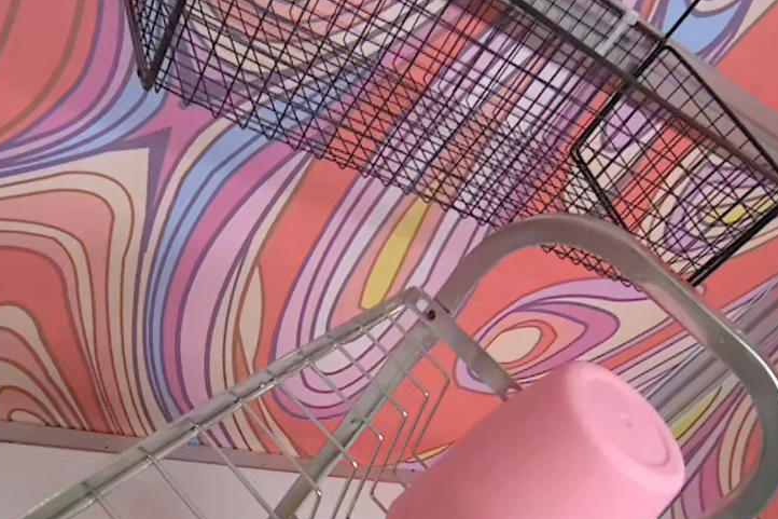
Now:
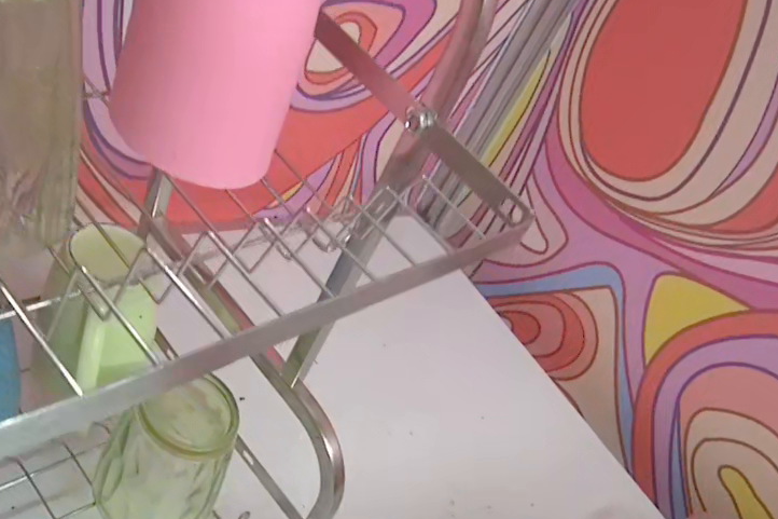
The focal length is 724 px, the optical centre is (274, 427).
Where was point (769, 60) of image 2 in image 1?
out of view
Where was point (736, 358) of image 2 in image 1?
out of view
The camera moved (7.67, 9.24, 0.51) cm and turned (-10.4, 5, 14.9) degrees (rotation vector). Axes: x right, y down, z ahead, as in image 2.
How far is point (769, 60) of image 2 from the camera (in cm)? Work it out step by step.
In image 1: out of view, so can't triangulate
Depth by eye: about 67.3 cm
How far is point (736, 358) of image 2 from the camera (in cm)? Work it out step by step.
In image 1: out of view, so can't triangulate
Depth by eye: about 74.1 cm
